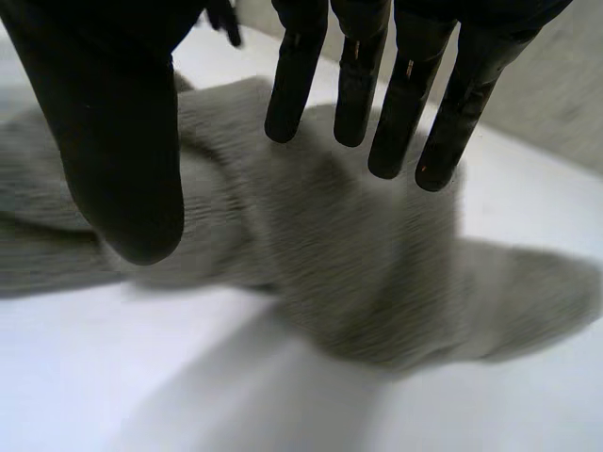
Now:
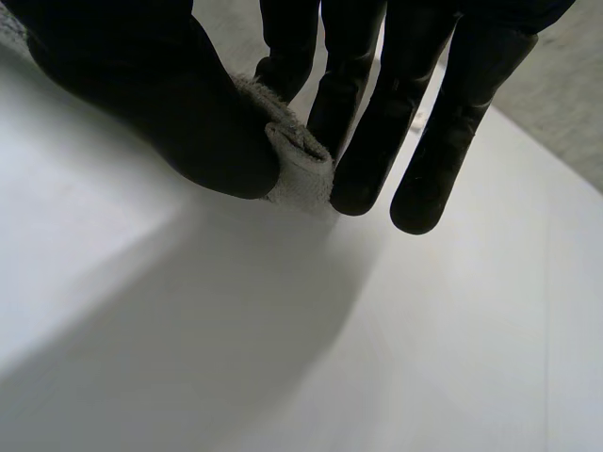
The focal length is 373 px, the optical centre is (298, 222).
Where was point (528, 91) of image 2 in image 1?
out of view
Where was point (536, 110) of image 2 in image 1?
out of view
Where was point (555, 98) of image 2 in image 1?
out of view
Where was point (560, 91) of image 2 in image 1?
out of view
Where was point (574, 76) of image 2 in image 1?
out of view
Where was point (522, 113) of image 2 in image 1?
out of view
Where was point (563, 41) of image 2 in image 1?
out of view
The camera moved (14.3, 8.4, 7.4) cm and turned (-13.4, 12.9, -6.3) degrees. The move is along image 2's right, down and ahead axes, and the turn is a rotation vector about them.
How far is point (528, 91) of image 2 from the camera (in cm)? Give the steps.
In image 1: out of view, so can't triangulate
Depth by eye ~ 56.2 cm
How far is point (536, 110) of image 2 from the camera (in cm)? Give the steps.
In image 1: out of view, so can't triangulate
Depth by eye ~ 56.8 cm
